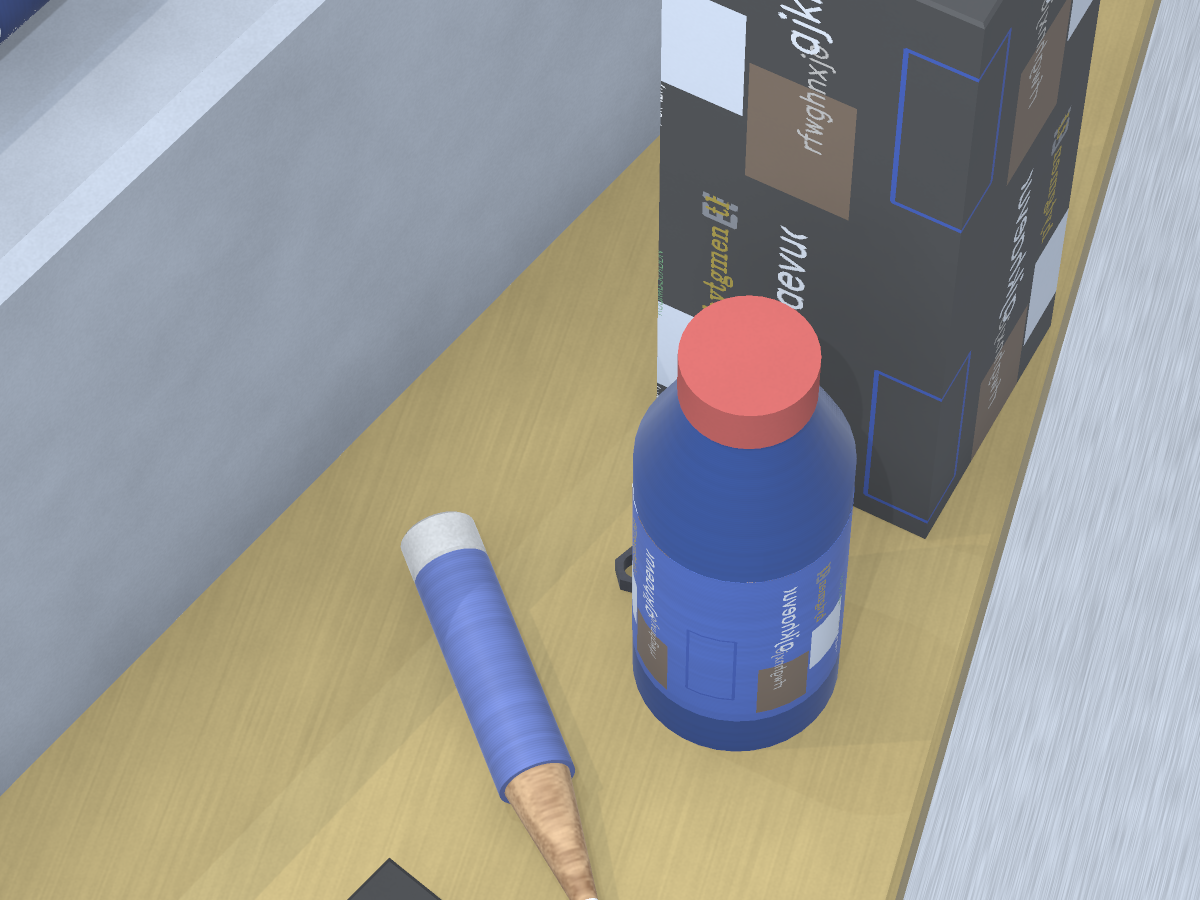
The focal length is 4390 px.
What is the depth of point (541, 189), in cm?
106.7
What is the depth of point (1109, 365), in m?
1.949
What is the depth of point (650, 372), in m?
1.071
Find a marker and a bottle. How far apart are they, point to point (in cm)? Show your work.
Marker: at (500, 690), depth: about 100.4 cm
Bottle: at (741, 531), depth: about 93.5 cm
Gap across the image: about 6.5 cm
Depth gap = 100.4 - 93.5 = 6.9 cm
Distance = sqrt(gap across the image^2 + depth gap^2) = sqrt(6.5^2 + 6.9^2) = 9.5 cm
